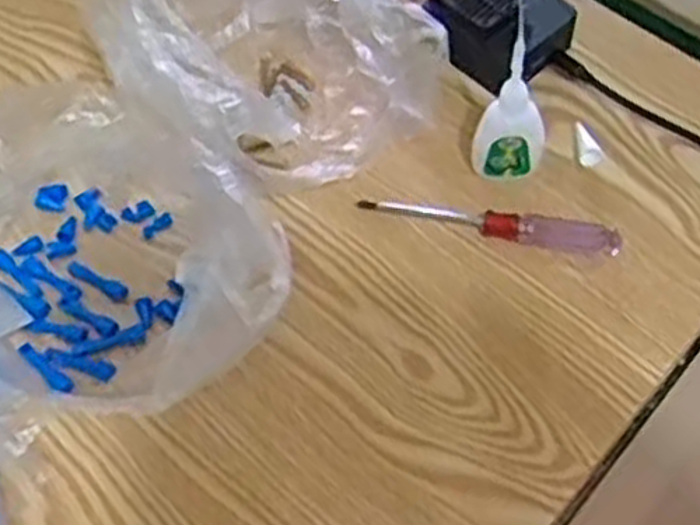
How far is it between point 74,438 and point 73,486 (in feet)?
0.080

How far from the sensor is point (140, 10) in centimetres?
57.0

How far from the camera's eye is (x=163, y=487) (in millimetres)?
515

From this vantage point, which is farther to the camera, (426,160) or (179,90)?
(426,160)

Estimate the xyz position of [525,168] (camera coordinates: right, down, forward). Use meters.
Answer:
(0.105, -0.056, 0.588)

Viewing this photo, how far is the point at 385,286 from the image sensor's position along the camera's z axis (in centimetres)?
56.6

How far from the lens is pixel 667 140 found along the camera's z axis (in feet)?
1.995

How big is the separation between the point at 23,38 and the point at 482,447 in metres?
0.403

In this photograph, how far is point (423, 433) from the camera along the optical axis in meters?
0.521

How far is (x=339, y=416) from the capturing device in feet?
1.729

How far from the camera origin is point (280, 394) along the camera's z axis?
1.760 feet

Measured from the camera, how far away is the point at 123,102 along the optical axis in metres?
0.582

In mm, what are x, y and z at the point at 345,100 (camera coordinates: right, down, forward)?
(-3, -104, 635)

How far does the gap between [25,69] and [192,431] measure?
281 millimetres

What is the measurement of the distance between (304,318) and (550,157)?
180 millimetres

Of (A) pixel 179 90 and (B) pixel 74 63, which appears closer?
(A) pixel 179 90

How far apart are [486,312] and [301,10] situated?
0.756ft

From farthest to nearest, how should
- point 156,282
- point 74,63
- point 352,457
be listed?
point 74,63
point 156,282
point 352,457

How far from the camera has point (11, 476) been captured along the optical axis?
1.678 ft

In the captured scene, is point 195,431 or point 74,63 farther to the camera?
point 74,63

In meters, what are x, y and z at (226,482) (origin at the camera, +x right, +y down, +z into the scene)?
(-0.060, 0.108, 0.513)

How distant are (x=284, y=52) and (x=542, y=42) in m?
0.166

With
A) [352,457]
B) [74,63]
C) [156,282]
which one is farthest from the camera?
[74,63]
